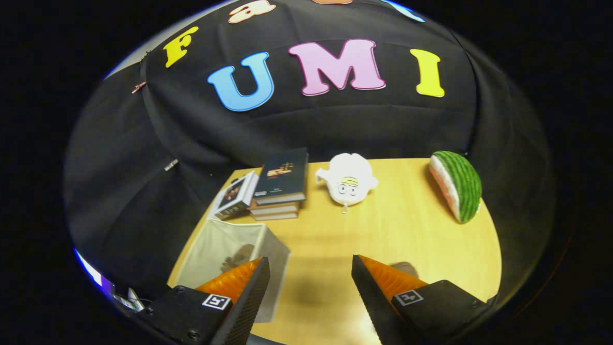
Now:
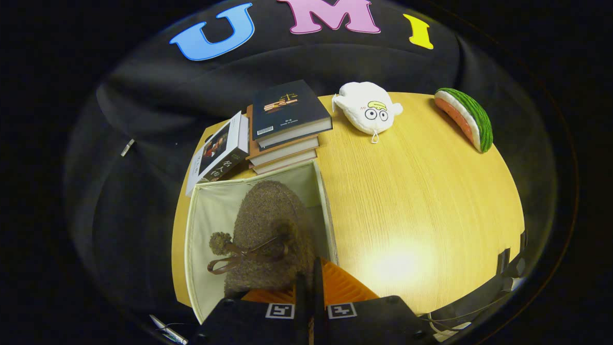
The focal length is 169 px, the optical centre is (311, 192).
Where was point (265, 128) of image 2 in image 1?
[261, 191]
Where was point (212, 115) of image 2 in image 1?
[241, 162]
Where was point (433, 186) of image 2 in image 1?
[381, 255]
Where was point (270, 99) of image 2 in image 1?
[275, 165]
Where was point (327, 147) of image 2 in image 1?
[307, 211]
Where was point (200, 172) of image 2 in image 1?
[219, 207]
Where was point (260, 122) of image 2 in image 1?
[260, 185]
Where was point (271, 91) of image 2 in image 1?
[280, 156]
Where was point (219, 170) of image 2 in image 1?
[230, 211]
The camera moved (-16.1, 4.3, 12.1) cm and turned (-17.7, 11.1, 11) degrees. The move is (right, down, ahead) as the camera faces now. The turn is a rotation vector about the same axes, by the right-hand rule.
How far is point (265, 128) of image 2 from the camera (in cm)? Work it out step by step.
Match in image 1: (261, 191)
Lens distortion: too large to triangulate
Depth ≈ 31.9 cm
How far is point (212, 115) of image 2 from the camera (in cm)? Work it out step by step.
Match in image 1: (241, 162)
Lens distortion: too large to triangulate
Depth ≈ 58.1 cm
